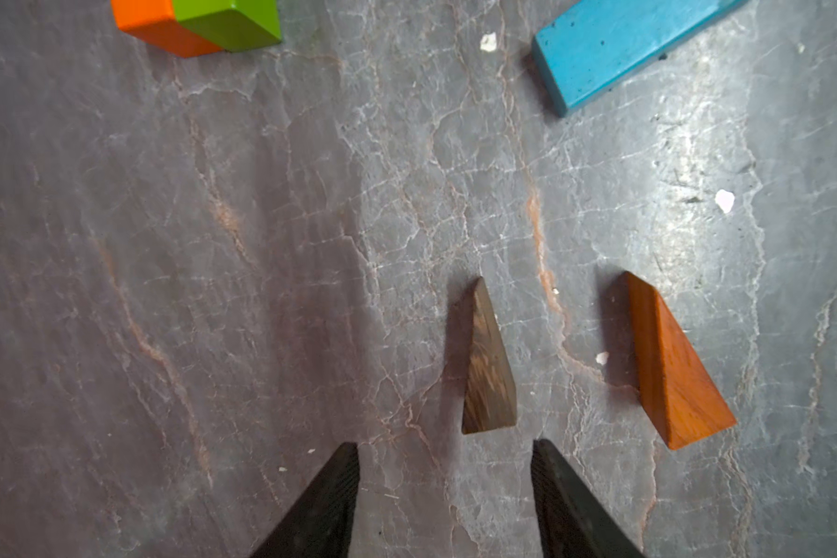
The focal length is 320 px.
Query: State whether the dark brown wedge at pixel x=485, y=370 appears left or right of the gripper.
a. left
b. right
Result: b
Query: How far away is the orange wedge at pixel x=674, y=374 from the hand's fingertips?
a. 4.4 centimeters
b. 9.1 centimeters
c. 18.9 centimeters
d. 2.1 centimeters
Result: b
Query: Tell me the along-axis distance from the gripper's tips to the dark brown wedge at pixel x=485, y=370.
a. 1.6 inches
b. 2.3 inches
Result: a
